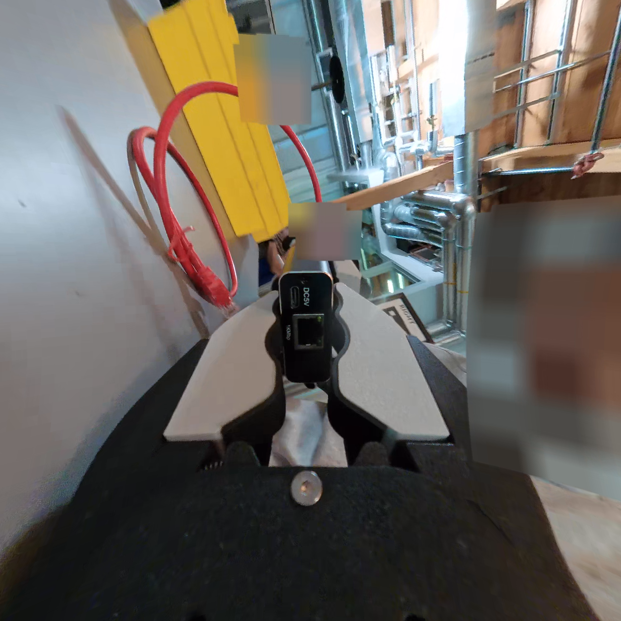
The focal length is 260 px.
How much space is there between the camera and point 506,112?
2491 mm

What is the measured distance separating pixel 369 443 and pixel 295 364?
0.196ft

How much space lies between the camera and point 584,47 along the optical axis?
6.541 ft

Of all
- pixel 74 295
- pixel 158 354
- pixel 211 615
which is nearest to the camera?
pixel 211 615

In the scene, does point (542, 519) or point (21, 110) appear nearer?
point (542, 519)

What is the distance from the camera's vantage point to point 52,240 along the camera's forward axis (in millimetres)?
85

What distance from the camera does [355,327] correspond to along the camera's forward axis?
0.098m

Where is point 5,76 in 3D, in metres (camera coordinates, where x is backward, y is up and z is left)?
(-0.089, 0.080, 0.104)

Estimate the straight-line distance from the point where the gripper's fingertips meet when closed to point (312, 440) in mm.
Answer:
260

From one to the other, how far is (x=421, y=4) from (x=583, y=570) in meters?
5.288

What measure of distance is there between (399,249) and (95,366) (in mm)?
5078

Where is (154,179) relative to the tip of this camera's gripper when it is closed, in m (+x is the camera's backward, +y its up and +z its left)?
(-0.001, 0.064, 0.086)

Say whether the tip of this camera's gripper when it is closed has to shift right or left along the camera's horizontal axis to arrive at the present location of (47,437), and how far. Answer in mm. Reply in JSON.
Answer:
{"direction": "left", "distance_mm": 64}

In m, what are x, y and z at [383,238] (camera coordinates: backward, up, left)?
(-4.674, 1.291, -1.308)

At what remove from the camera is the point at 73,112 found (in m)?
0.119

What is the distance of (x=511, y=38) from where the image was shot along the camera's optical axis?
2.414m

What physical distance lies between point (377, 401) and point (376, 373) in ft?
0.035

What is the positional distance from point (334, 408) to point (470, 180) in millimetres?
3220

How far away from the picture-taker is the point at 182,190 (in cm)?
23.7

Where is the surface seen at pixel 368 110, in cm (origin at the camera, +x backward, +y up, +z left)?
(-465.7, 358.2, -103.2)

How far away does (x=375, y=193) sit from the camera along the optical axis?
9.576 ft

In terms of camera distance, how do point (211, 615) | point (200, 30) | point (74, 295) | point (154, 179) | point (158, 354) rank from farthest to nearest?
point (200, 30) → point (154, 179) → point (158, 354) → point (74, 295) → point (211, 615)

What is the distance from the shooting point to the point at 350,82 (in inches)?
175.20

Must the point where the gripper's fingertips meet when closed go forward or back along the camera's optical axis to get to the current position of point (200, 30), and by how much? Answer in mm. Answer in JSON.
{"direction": "forward", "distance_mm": 175}

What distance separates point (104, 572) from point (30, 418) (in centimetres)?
4.4

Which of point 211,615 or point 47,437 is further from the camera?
point 47,437

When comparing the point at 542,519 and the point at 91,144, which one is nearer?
the point at 542,519
